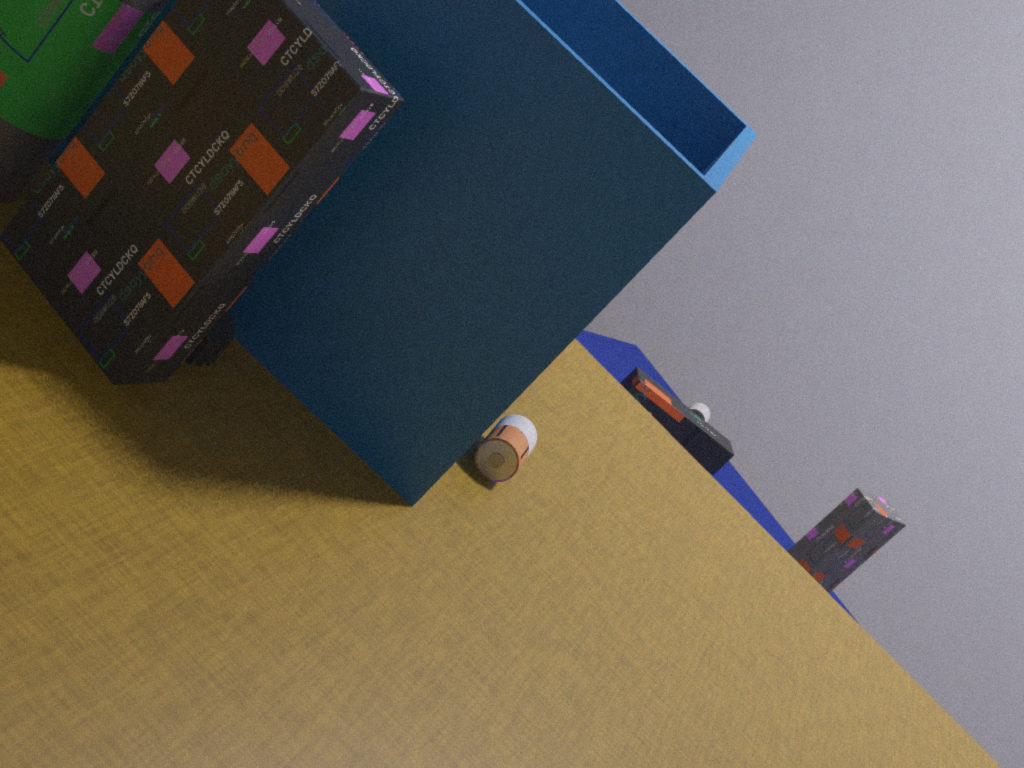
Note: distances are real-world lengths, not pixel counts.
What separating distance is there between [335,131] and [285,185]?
0.099 feet

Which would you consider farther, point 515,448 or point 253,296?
point 515,448

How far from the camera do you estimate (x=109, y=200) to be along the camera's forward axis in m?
0.635

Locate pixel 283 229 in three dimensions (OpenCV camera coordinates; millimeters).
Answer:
(-97, -66, 632)

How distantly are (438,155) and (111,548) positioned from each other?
0.253 metres

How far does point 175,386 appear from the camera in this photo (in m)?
0.675

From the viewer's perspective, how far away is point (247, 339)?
749mm

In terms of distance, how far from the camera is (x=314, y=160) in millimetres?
603

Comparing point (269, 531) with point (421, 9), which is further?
point (421, 9)

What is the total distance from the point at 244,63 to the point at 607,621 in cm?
37.2

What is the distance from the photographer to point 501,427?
2.801ft

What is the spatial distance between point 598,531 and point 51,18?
438 mm

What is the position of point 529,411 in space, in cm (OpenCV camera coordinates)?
(1.1, 1.8, 96.7)

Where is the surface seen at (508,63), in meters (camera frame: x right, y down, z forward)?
(-0.002, -0.148, 0.686)

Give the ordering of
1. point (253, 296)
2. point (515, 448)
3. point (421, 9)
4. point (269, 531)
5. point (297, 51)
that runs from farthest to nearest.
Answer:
point (515, 448) > point (253, 296) > point (421, 9) > point (269, 531) > point (297, 51)

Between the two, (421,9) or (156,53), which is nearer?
(156,53)

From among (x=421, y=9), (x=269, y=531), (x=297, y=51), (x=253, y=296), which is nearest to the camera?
(x=297, y=51)

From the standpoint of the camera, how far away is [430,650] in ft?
2.176

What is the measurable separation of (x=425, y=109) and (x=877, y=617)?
2882 millimetres

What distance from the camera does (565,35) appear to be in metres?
0.966

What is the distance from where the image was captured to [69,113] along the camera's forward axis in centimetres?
66.9

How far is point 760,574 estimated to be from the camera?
3.451 feet

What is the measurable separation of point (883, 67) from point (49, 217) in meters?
3.134
